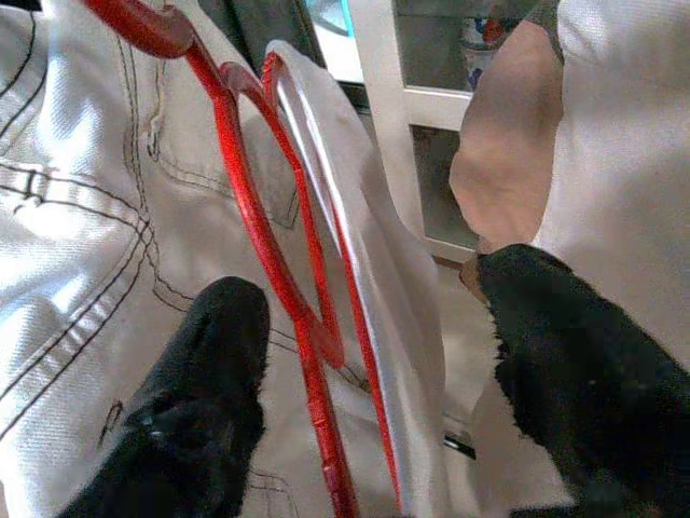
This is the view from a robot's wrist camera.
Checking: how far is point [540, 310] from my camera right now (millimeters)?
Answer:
~78 mm.
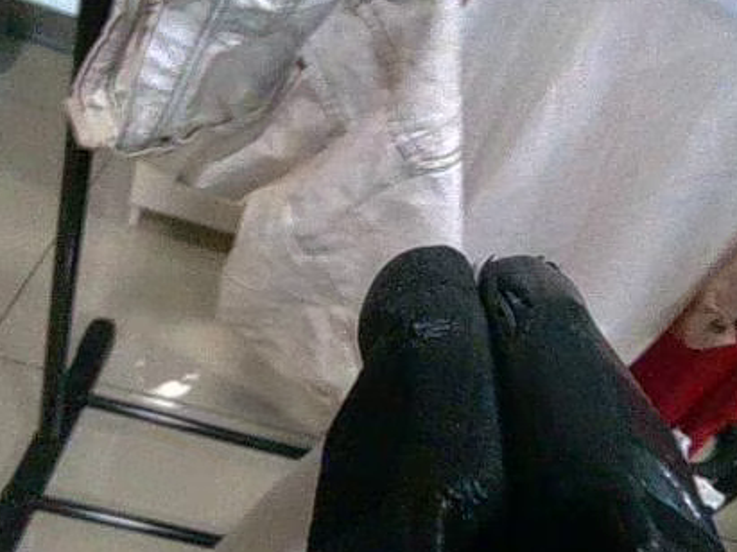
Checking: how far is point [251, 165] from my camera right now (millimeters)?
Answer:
~559 mm.
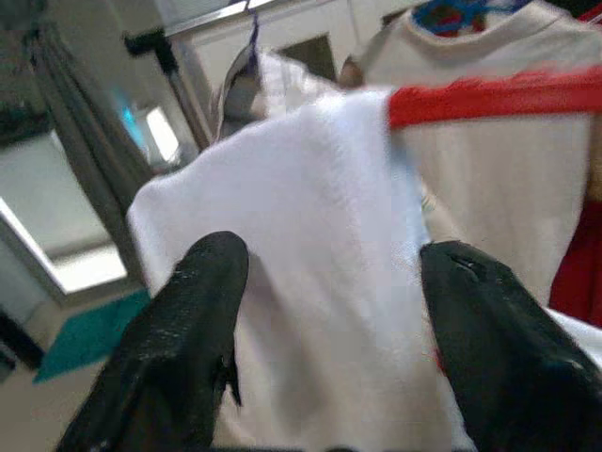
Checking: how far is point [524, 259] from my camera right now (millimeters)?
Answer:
~613 mm.
